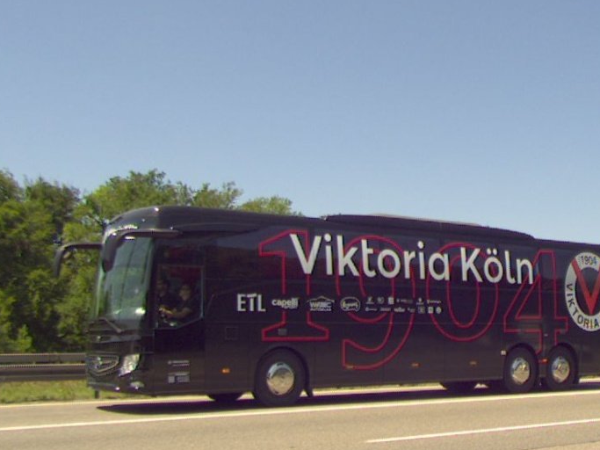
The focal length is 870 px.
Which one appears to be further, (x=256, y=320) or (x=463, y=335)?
(x=463, y=335)

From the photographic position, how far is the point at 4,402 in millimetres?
17835

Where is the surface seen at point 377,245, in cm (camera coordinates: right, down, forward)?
(153, 38, 1706)

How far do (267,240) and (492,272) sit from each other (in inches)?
193

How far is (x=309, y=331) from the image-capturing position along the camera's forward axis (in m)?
15.9

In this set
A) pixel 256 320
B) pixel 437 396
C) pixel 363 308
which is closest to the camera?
pixel 256 320

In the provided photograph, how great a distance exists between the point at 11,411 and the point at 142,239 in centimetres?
361

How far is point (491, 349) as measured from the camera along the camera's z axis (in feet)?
59.8

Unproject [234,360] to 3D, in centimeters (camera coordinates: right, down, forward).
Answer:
(-111, 226, 1523)

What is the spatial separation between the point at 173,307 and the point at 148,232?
1.26 metres

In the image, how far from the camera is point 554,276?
1955 centimetres

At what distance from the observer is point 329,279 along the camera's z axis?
16.3 metres

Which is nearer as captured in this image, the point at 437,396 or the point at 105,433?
the point at 105,433

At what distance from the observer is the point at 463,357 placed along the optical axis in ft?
58.1

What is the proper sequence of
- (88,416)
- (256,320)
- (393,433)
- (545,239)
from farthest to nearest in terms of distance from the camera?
(545,239) > (256,320) > (88,416) > (393,433)

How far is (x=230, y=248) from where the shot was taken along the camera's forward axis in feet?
50.4

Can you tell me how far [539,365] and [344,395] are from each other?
4.52 m

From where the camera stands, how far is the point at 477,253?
60.6 feet

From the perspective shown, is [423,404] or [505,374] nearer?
[423,404]

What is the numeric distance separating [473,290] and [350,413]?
4.89 m

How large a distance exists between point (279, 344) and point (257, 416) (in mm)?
1964

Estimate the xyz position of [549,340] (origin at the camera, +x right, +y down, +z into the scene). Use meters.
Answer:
(5.67, 2.50, 19.18)

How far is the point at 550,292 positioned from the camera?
63.6 feet
